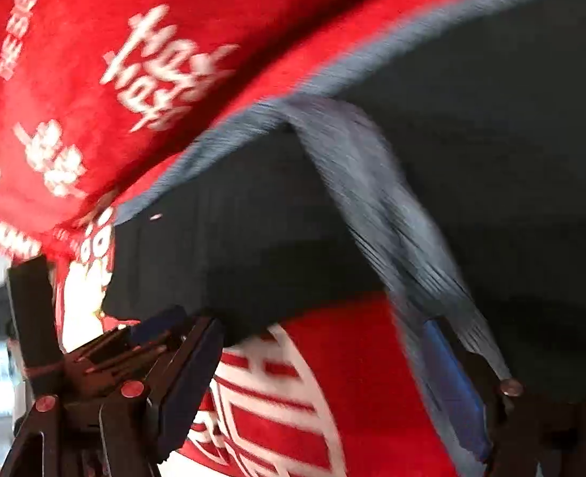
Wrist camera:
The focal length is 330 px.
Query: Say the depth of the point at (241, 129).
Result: about 0.311 m
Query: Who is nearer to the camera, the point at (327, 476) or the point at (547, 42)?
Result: the point at (547, 42)
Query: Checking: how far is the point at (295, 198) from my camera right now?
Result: about 0.261 m
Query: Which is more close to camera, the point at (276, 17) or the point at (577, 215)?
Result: the point at (577, 215)
